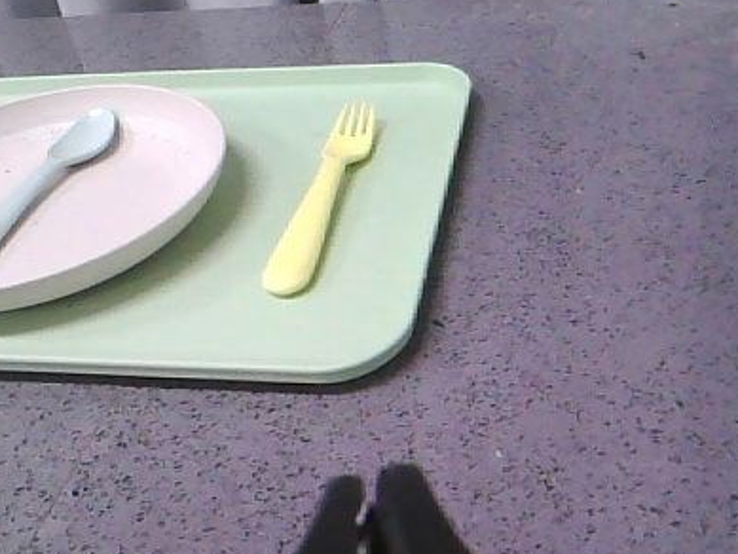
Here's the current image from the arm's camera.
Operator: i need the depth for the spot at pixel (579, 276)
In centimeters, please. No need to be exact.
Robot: 39
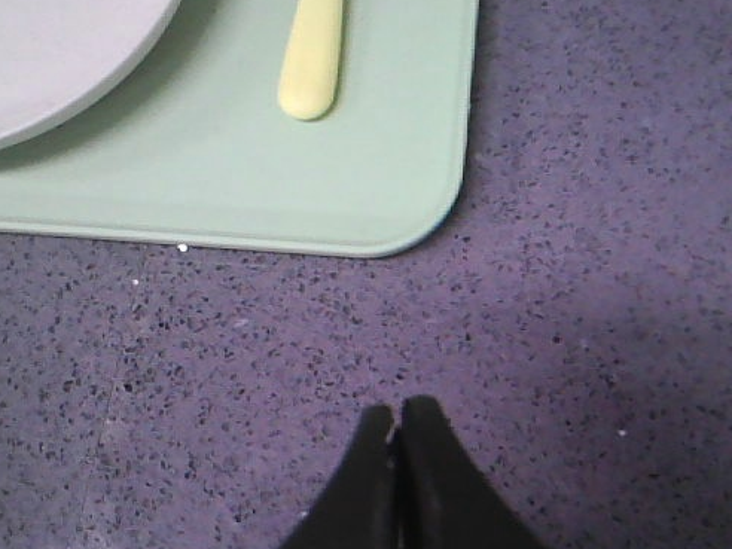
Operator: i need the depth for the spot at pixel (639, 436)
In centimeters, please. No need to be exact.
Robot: 24
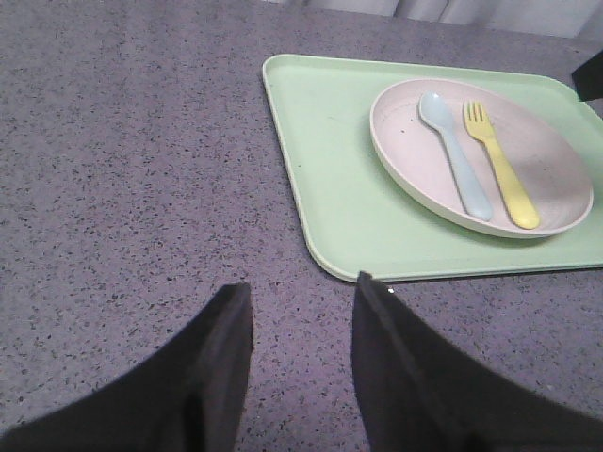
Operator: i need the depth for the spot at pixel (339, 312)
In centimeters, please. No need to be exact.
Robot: 29
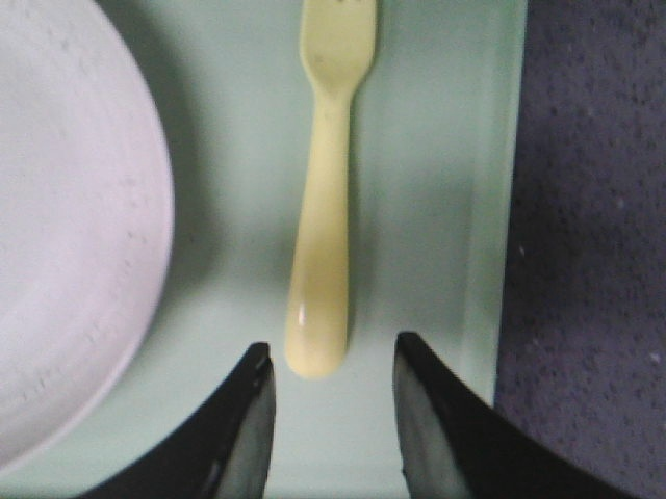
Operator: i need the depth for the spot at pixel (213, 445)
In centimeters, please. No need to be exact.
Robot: 7
